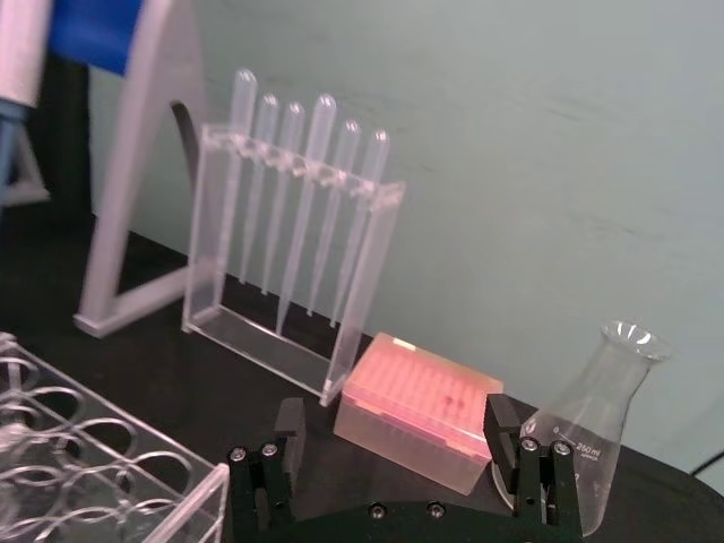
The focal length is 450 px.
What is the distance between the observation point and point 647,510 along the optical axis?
1.158 ft

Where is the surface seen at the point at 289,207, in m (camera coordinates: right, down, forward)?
(-0.129, -0.117, 0.801)

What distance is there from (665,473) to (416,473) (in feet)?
0.80

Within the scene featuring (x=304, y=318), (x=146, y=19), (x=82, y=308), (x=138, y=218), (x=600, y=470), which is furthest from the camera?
(x=138, y=218)

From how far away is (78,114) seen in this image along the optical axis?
815mm

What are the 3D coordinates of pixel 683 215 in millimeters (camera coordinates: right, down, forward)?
(430, -76, 588)

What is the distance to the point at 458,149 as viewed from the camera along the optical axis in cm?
66.4

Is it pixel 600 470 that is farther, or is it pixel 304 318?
pixel 304 318

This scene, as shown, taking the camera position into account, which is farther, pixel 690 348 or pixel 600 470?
pixel 690 348

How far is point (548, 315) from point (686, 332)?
186mm

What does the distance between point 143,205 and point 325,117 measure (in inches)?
29.85

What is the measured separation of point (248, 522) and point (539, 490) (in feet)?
0.28

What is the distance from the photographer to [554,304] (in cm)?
69.0

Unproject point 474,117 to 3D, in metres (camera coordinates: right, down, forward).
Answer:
(0.163, -0.224, 0.640)

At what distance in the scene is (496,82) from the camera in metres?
0.62

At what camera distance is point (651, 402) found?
0.69m

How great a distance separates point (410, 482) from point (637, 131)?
531mm

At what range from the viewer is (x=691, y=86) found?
54.1 centimetres

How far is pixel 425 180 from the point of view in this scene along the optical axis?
70.1 centimetres

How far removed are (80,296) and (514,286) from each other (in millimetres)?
582

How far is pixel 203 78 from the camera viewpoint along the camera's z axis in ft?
1.22

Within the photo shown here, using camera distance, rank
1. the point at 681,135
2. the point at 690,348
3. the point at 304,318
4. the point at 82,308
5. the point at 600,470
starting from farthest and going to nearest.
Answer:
the point at 690,348
the point at 681,135
the point at 304,318
the point at 82,308
the point at 600,470

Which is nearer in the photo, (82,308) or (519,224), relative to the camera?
(82,308)
